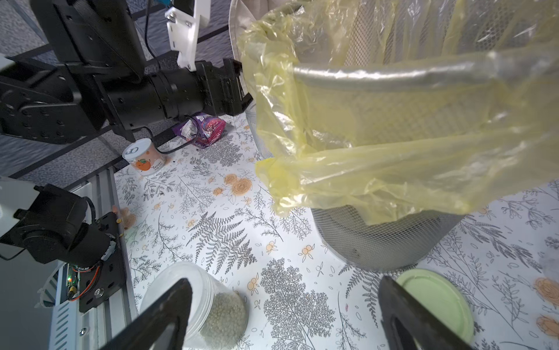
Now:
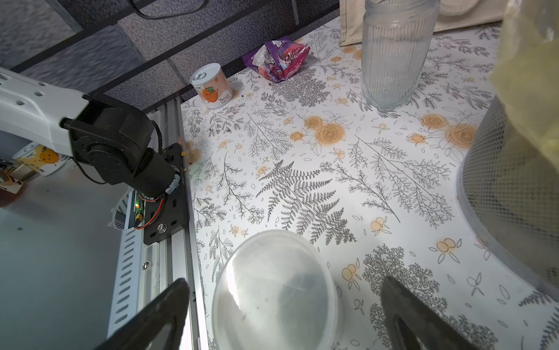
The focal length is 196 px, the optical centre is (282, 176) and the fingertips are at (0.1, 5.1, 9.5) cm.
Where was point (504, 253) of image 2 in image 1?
[332, 249]
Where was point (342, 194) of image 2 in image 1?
[249, 230]
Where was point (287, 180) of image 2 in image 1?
[210, 227]
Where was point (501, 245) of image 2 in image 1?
[330, 245]
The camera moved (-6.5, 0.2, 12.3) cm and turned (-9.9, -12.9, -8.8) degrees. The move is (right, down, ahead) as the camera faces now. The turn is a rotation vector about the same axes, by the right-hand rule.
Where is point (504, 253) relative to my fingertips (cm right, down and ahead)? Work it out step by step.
Same point in image 1: (332, 249)
Lens distortion: small
Without the rotation = (332, 249) rotated by (9.9, 12.9, 8.8) degrees = (369, 227)
Shift in x = 369 - 504 = -135 px
Pixels from centre = 369 - 282 = 87 px
Depth = (focal length * move right - pixels from centre * move ahead) / shift = (196 * (-6.5) - 87 * 12.3) / (-135) = (-1274 - 1070.1) / (-135) = -2344.1 / (-135) = 17.4 cm
Right of the camera: about 19.9 cm
Down from the camera: about 6.4 cm
From the fingertips = (right, down, depth) - fingertips = (19.9, 6.4, 17.4) - (0.1, 5.1, 9.5) = (19.8, 1.3, 7.9) cm
Would the fingertips close on that exact spot? no
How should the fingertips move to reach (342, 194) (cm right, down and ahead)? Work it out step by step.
Same point in image 1: (249, 230)
Lens distortion: small
Without the rotation = (249, 230) rotated by (9.9, 12.9, 8.8) degrees = (289, 192)
Shift in x = 289 - 342 = -53 px
Pixels from centre = 289 - 282 = 7 px
Depth = (focal length * move right - pixels from centre * move ahead) / shift = (196 * (-6.5) - 7 * 12.3) / (-53) = (-1274 - 86.1) / (-53) = -1360.1 / (-53) = 25.7 cm
Right of the camera: about 7.9 cm
Down from the camera: about 2.2 cm
From the fingertips = (right, down, depth) - fingertips = (7.9, 2.2, 25.7) - (0.1, 5.1, 9.5) = (7.8, -2.9, 16.2) cm
Would the fingertips close on that exact spot? no
